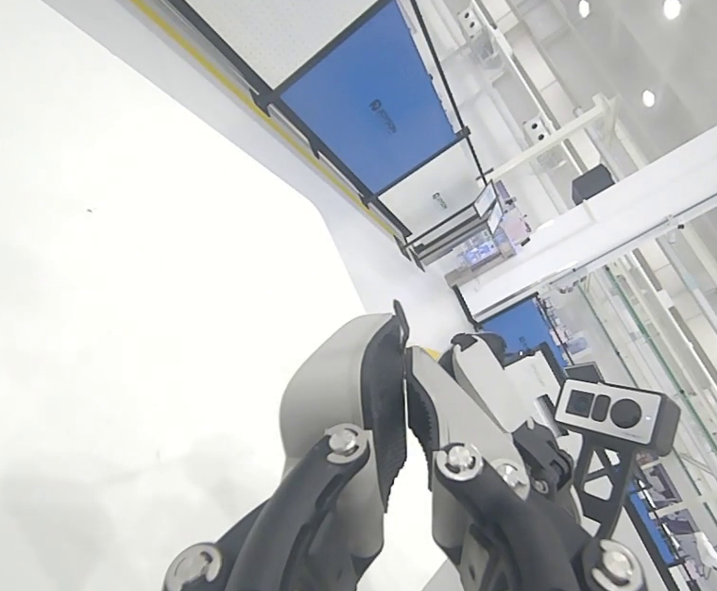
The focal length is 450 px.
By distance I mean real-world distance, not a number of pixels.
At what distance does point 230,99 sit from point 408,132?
122.5 cm

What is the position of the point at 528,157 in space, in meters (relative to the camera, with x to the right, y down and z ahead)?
(1.685, -1.355, 4.285)

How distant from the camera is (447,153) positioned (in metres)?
3.285

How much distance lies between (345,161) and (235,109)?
3.181ft

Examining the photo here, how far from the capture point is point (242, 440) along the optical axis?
329 millimetres

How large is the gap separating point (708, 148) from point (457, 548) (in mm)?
3216

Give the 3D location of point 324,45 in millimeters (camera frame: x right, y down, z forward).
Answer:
(-164, -1257, 2352)

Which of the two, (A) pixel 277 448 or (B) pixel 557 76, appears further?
(B) pixel 557 76

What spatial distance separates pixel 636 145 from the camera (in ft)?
13.695

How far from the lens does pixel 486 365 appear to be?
193mm

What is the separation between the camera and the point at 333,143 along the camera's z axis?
9.668 feet

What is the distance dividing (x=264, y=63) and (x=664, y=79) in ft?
10.810

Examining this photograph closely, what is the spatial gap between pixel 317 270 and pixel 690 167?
112.09 inches

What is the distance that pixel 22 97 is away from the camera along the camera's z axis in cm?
32.9

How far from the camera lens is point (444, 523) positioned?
8.8 cm

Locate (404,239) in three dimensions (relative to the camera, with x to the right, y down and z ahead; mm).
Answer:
(434, -503, 4014)

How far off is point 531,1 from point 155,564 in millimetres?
5972

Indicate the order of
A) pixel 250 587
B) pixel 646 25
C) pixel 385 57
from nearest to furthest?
pixel 250 587 < pixel 385 57 < pixel 646 25

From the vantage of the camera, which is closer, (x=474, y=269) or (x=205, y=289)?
(x=205, y=289)

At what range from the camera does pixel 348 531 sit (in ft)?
0.299

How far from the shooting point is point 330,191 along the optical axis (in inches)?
116.47

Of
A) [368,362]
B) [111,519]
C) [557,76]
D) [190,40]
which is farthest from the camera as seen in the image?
[557,76]

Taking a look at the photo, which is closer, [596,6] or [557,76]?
[596,6]
